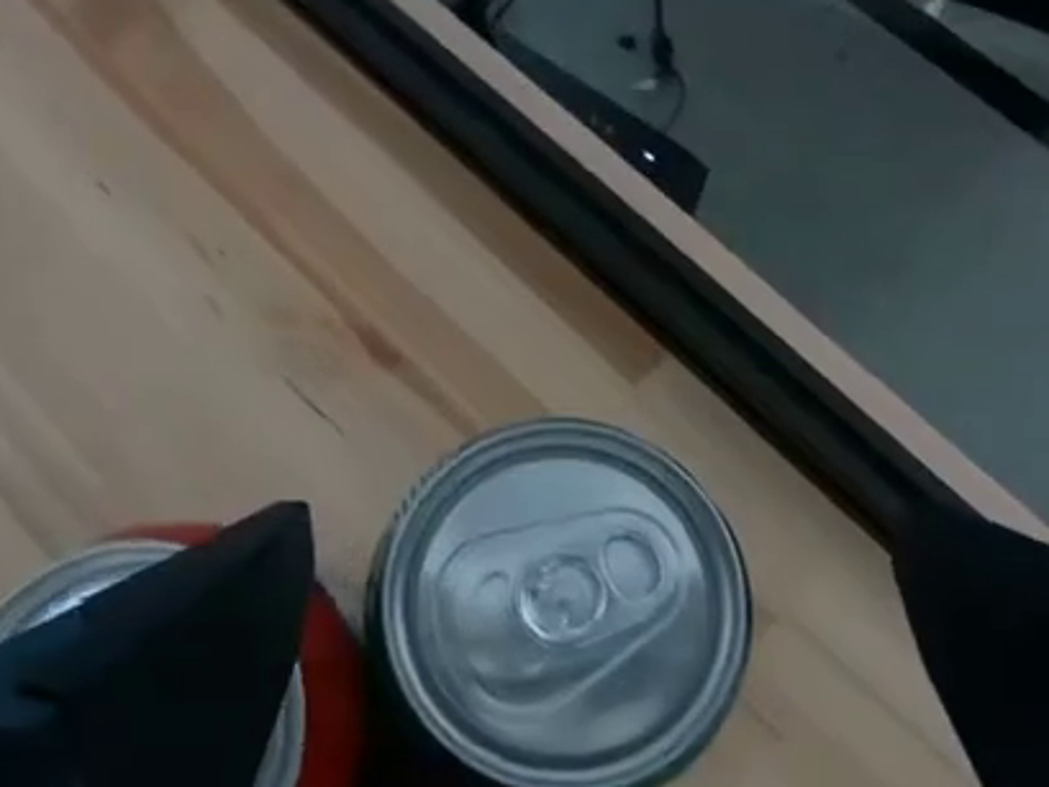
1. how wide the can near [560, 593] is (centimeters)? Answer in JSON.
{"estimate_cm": 5.8}
